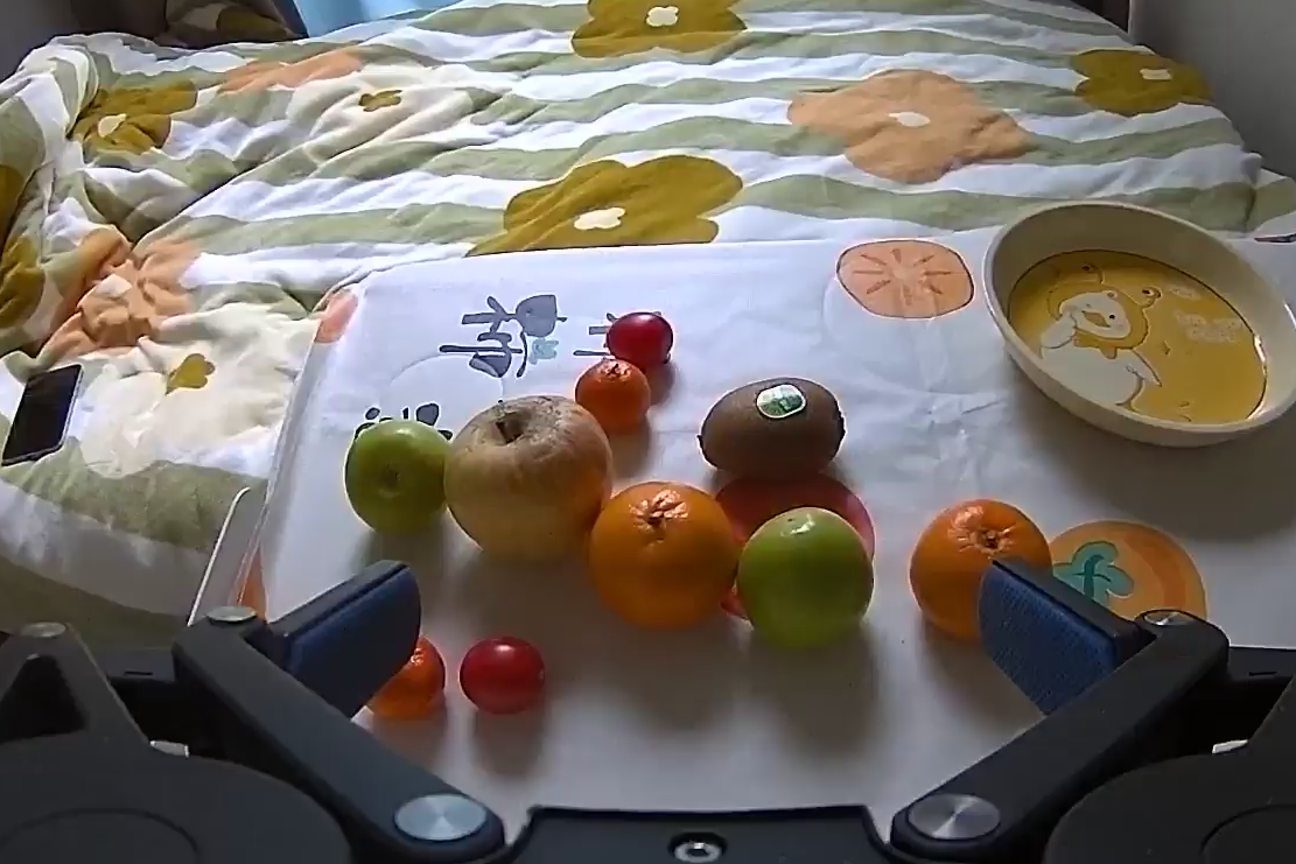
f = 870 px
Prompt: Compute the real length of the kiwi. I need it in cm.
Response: 6.4

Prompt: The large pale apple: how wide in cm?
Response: 6.8

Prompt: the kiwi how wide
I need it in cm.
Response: 4.4

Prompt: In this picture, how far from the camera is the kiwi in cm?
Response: 38.1

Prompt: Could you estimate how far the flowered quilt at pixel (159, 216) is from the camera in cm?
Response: 96.3

